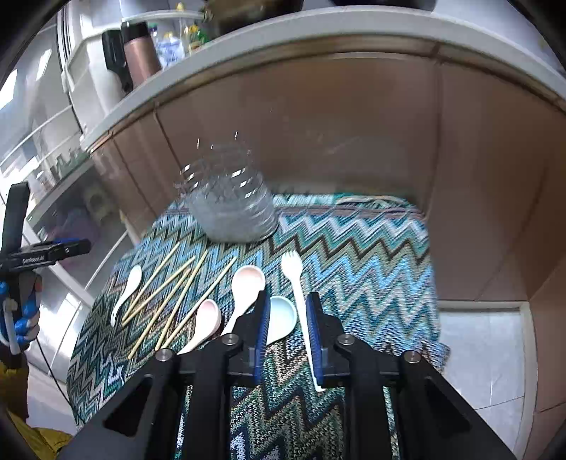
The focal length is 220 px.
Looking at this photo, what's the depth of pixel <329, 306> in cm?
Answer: 25.6
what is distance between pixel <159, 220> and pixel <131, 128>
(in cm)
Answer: 28.2
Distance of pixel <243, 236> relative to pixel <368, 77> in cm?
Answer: 32.4
